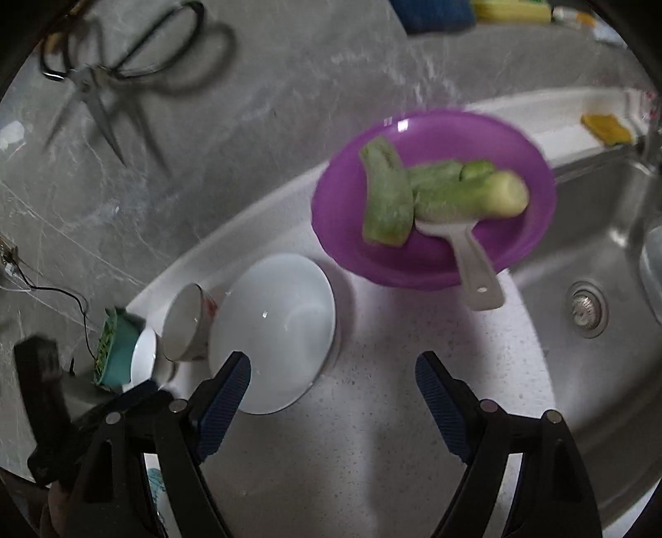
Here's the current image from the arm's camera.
**Compare point (533, 396) with point (353, 325): which one is closer to the camera?**
Point (533, 396)

**Of point (489, 197) and point (454, 230), which sits deeper in the scene?**
Point (454, 230)

**Please verify whether the lens is less than 40 centimeters from point (339, 144). Reply YES or NO.**
YES

**Find the depth of point (142, 263).**
38.5 centimeters

